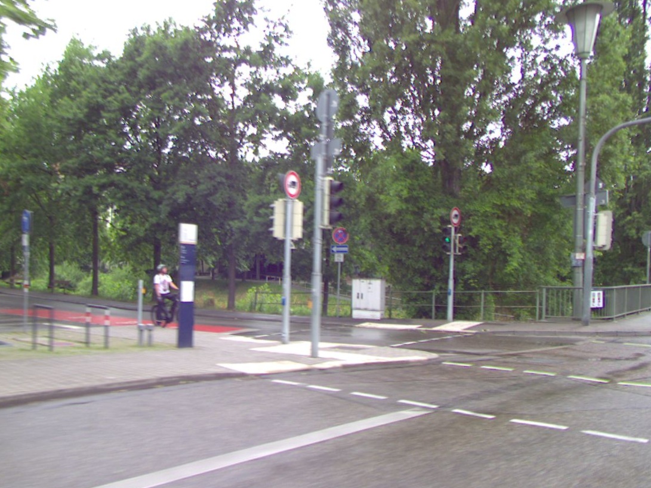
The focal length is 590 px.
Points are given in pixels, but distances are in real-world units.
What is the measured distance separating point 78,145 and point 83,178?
107 inches

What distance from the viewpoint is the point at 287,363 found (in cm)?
1006

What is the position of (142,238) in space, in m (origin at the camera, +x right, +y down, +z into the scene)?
(-9.61, -0.32, 30.26)

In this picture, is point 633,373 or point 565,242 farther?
point 565,242

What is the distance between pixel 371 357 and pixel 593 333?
8690 mm

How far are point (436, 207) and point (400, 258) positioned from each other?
8.16 ft

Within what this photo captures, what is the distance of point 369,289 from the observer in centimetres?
2181

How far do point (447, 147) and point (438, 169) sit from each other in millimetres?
4343

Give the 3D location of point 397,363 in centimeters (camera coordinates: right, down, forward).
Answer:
(122, 201, 1059)

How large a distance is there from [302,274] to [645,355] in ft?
42.1

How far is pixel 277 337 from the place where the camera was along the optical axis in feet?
49.6

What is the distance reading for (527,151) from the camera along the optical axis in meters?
21.1

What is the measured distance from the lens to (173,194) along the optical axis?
24.7 m

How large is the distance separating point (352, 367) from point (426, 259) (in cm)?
1171

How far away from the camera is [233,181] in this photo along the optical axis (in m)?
25.9

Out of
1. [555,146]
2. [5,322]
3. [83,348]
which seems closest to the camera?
[83,348]

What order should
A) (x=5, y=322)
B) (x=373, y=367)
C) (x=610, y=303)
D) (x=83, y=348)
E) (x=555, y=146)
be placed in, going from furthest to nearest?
1. (x=555, y=146)
2. (x=610, y=303)
3. (x=5, y=322)
4. (x=83, y=348)
5. (x=373, y=367)

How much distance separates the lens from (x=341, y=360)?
33.7ft

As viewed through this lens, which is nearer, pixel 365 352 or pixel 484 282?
pixel 365 352

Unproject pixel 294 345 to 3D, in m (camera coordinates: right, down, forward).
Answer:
(-0.67, 2.09, 12.66)

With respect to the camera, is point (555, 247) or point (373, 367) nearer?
point (373, 367)

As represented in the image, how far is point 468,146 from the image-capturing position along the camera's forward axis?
20.9 m

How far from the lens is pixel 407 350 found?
12.1 meters
